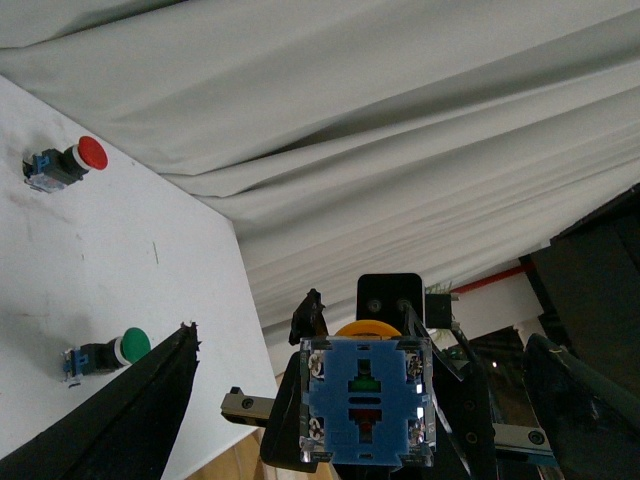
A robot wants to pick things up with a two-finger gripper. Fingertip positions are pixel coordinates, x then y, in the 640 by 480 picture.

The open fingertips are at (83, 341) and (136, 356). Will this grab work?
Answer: Yes

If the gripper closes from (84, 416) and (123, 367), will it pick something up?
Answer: No

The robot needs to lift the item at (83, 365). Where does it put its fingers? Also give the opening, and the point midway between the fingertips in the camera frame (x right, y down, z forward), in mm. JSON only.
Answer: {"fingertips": [[103, 325], [119, 378]], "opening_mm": 54, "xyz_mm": [-206, 105, 391]}

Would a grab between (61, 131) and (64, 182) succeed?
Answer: Yes

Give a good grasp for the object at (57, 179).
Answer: [[56, 136], [88, 186]]

